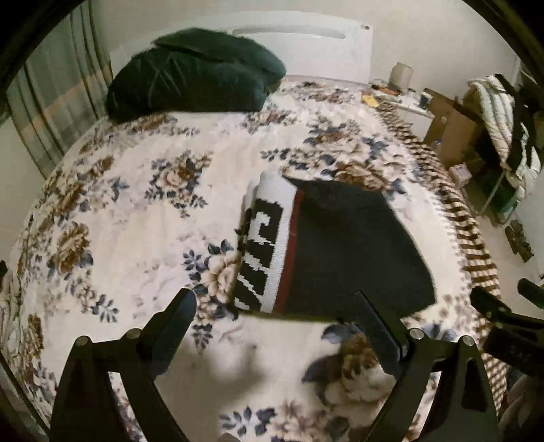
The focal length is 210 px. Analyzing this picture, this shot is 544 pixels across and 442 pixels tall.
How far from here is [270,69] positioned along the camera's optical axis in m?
0.70

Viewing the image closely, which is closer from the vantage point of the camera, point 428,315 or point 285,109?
point 428,315

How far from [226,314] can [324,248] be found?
17.5 cm

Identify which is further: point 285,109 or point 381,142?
point 285,109

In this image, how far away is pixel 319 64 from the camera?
0.98 meters

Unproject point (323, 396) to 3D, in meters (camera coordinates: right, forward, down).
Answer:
(0.071, 0.221, 0.236)

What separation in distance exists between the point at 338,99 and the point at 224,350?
1.00 meters

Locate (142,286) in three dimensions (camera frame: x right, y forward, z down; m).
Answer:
(-0.229, 0.306, 0.099)

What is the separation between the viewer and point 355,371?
23.8 centimetres

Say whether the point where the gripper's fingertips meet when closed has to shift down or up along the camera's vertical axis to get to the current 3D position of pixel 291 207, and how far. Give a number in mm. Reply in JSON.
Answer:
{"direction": "up", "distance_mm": 72}

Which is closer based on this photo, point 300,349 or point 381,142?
point 300,349

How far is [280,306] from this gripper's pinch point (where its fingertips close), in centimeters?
15.2

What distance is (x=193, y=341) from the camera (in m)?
0.27

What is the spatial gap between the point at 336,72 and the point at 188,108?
3.230ft

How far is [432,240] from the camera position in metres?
0.36

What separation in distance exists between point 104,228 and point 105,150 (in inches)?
17.29

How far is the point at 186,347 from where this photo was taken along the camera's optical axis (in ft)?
0.85

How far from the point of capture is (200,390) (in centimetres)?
22.2

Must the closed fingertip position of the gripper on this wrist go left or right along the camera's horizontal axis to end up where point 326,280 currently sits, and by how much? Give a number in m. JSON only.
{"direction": "right", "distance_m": 0.072}

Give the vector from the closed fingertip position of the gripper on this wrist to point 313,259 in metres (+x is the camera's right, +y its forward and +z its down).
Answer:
(0.056, 0.152, 0.005)

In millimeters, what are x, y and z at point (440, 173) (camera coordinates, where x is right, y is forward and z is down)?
(525, 480, -178)

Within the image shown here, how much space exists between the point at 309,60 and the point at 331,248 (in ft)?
4.17

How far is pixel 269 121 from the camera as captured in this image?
614 millimetres

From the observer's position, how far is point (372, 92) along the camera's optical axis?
0.92m

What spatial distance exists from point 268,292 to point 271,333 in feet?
0.23

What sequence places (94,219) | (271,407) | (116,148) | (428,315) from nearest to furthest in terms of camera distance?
(271,407), (428,315), (94,219), (116,148)

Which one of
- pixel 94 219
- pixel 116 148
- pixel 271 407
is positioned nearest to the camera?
pixel 271 407
